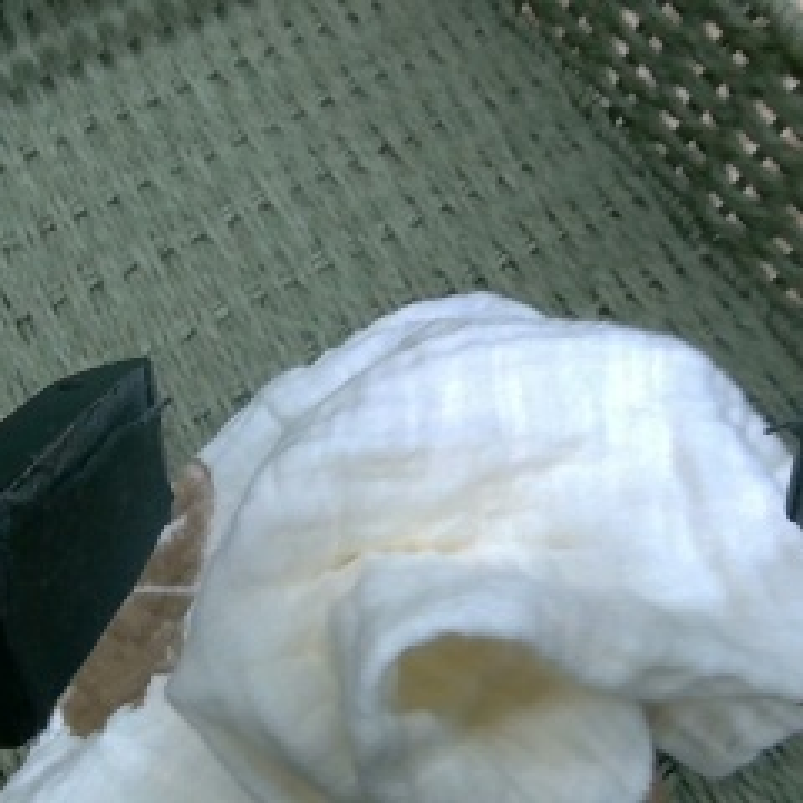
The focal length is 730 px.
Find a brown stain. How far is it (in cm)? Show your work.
Location: (138, 644)
Edge pixels: (89, 734), (214, 497)
Size in the image = √((214 − 89)² + (734 − 497)²) = 268 px
Real size ≈ 5.6 cm
Distance = focal length × real size / size in the image = 730 × 5.6 / 268 = 15.3 cm
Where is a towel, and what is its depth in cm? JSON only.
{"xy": [520, 593], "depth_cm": 12.3}
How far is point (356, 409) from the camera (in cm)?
13.2
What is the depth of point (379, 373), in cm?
13.7
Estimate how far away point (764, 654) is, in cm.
12.6
